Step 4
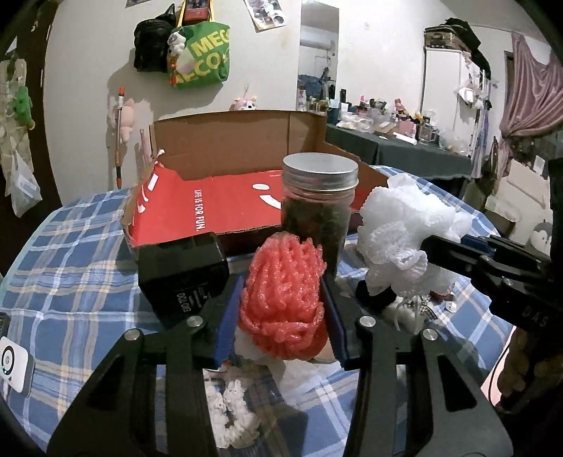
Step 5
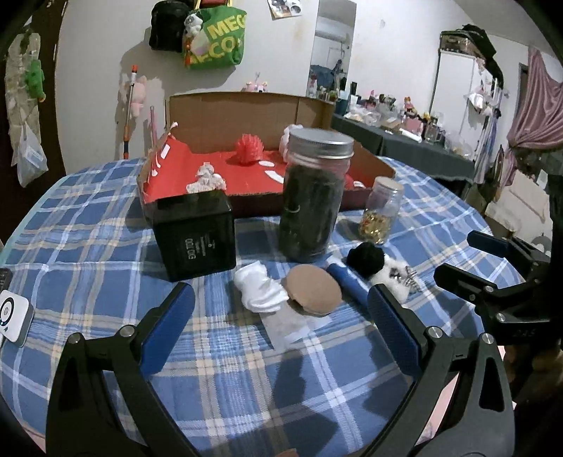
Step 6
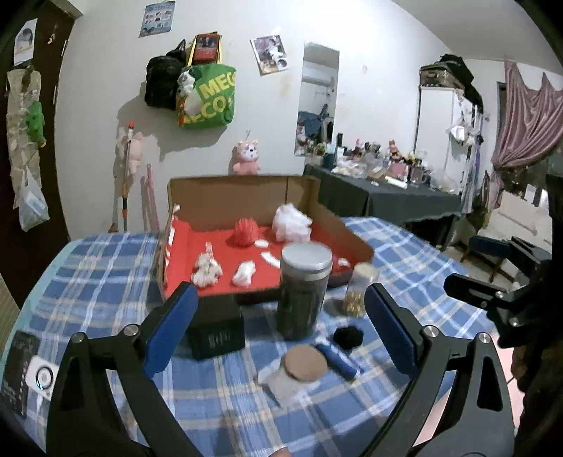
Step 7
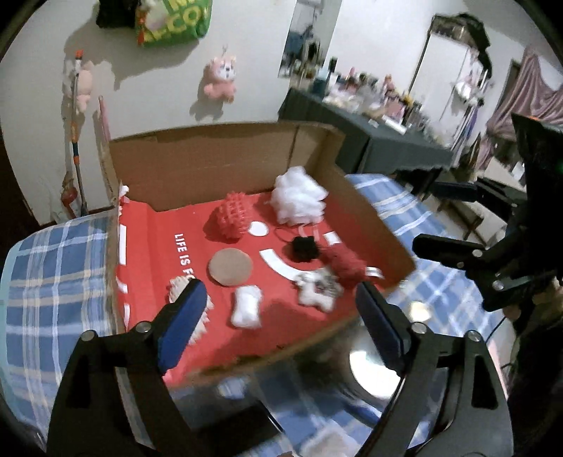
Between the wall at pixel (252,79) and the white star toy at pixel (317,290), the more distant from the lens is the wall.
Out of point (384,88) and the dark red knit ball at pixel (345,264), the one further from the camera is point (384,88).
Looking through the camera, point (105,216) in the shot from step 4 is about 29.6 cm away.
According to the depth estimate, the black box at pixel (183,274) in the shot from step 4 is 13.6 cm from the camera.
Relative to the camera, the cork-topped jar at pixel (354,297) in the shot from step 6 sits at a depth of 30.0 cm.
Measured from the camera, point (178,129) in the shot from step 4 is 36.2 cm away.
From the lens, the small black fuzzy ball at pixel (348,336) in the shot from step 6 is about 24.7 cm away.
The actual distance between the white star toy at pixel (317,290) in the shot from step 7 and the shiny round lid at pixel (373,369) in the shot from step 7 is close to 16.0 cm.
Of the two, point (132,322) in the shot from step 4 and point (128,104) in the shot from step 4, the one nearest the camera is point (132,322) in the shot from step 4.
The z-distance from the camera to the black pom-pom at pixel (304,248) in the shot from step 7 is 29.8 cm.
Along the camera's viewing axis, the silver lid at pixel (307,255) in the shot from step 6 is 23.4 cm out.
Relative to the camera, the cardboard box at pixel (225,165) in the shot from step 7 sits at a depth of 31.7 cm.
